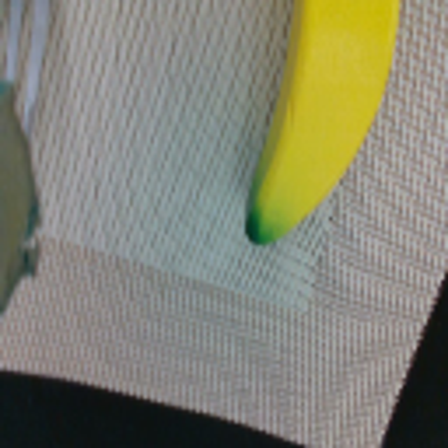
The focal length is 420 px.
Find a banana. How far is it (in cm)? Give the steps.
Pixel: (327, 106)
Endpoints: (276, 110), (365, 131)
Size in pixels = √((365 − 276)² + (131 − 110)²) = 91 px
Real size ≈ 2.0 cm
Depth = focal length × real size ÷ size in pixels = 420 × 2.0 ÷ 91 = 9.2 cm
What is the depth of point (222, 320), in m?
0.145
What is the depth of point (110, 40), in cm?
11.5
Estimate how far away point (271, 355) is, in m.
0.149
